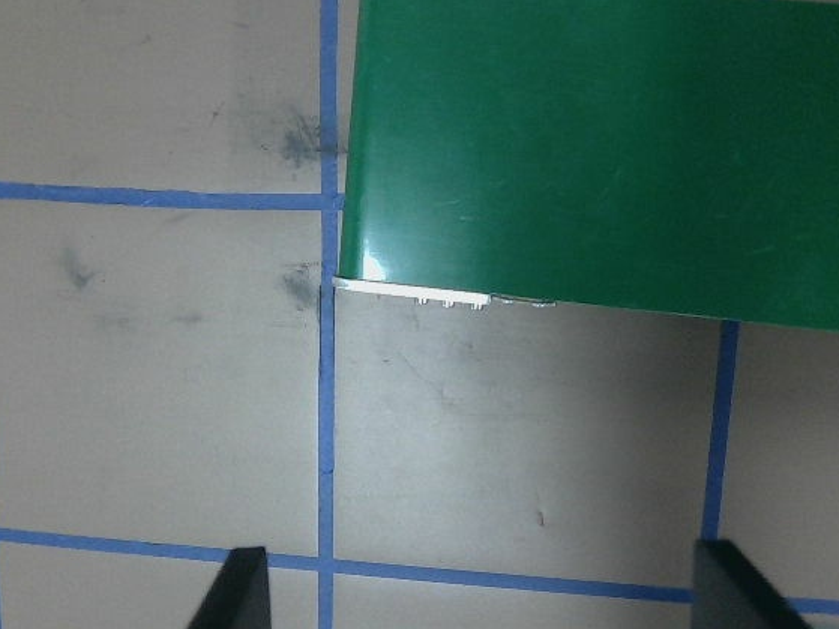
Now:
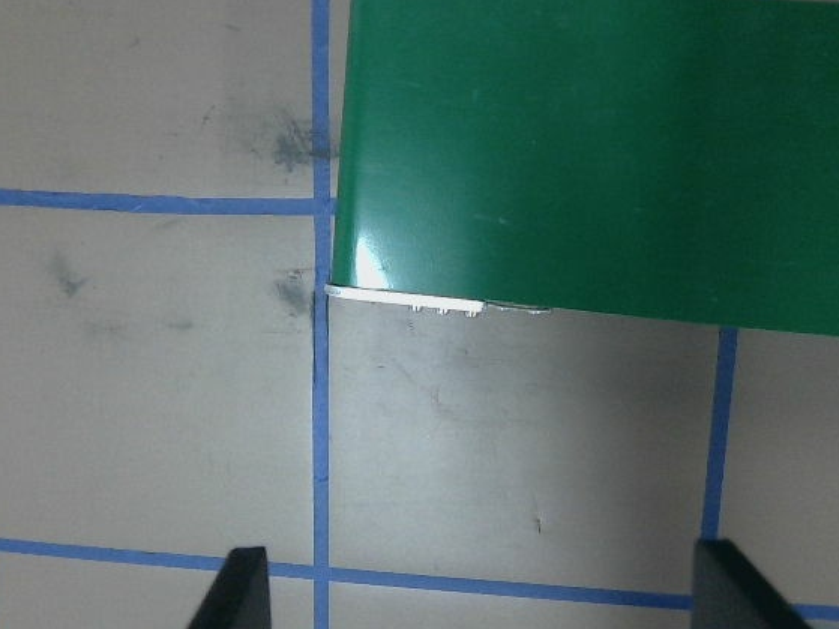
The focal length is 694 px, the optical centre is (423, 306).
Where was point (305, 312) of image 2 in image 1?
[312, 306]
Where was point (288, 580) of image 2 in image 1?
[293, 571]
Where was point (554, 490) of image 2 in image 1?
[557, 483]
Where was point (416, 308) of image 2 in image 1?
[422, 301]
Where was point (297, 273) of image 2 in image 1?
[305, 268]
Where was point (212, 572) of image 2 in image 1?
[215, 567]
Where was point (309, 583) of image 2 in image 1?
[314, 575]
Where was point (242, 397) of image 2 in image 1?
[249, 389]
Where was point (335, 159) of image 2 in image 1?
[343, 155]
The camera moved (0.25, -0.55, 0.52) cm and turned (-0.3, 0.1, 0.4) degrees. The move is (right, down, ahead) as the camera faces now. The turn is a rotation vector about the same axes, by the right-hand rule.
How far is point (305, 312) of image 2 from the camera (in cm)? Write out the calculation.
Same point in image 1: (312, 306)
Lens distortion: small
Without the rotation = (312, 306) rotated by (0.3, -0.1, -0.4) degrees = (311, 303)
Shift in y = 303 - 312 = -9 px, too small to triangulate
Depth by eye ≈ 42.8 cm
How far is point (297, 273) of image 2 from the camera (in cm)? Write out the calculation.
Same point in image 1: (305, 268)
Lens distortion: small
Without the rotation = (305, 268) rotated by (0.3, -0.1, -0.4) degrees = (303, 265)
Shift in y = 265 - 273 = -8 px, too small to triangulate
Depth by eye ≈ 42.5 cm
